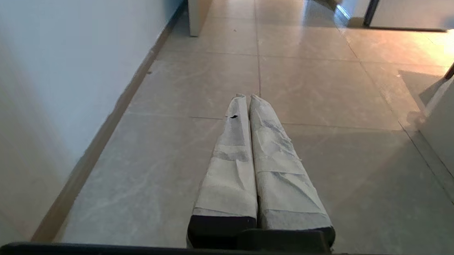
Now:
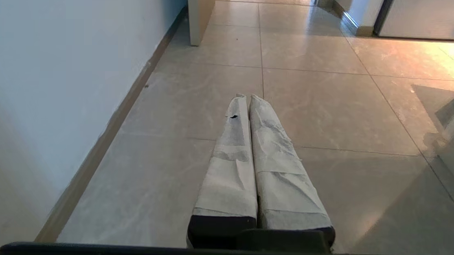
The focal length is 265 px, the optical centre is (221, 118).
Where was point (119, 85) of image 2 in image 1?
[126, 69]
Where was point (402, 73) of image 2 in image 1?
[390, 59]
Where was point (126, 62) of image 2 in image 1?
[131, 48]
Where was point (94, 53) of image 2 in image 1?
[104, 37]
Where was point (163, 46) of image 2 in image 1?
[164, 36]
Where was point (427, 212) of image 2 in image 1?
[406, 178]
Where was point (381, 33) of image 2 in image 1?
[371, 24]
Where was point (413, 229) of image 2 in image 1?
[393, 191]
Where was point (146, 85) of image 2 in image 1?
[149, 71]
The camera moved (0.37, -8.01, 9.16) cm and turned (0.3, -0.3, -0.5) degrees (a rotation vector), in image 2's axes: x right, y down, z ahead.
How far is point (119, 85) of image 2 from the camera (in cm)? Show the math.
Same point in image 1: (126, 69)
Lens distortion: small
Without the rotation = (126, 69) rotated by (-0.3, 0.3, 0.5) degrees = (128, 70)
Shift in y = 70 - 85 = -15 px
Pixels from centre = 70 - 118 = -48 px
Depth = (focal length * move down - pixels from centre * move ahead) / shift = (265 * (-8.01) - (-48) * 9.16) / (-15) = (-2122.65 - (-439.68)) / (-15) = -1682.97 / (-15) = 112.2 cm
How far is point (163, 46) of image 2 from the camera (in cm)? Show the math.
Same point in image 1: (164, 36)
Lens distortion: small
Without the rotation = (164, 36) rotated by (-0.3, 0.3, 0.5) degrees = (166, 37)
Shift in y = 37 - 46 = -9 px, too small to triangulate
Depth ≈ 164.6 cm
